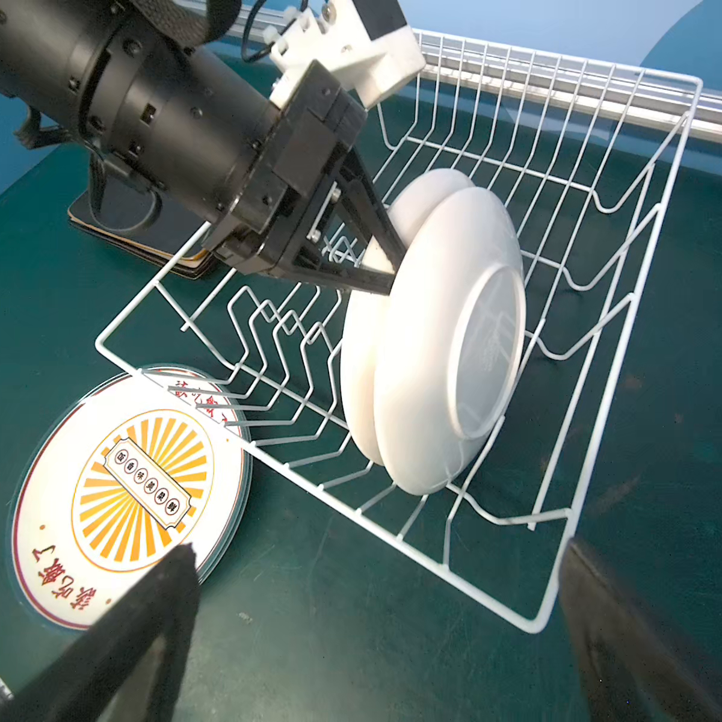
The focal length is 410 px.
the sunburst plate at <138, 488> horizontal offset from tool tip: 199 millimeters left.
jaw tip to the standing plate at <361, 375> distance: 133 millimeters.
the sunburst plate at <138, 488> distance to camera: 354 millimeters.
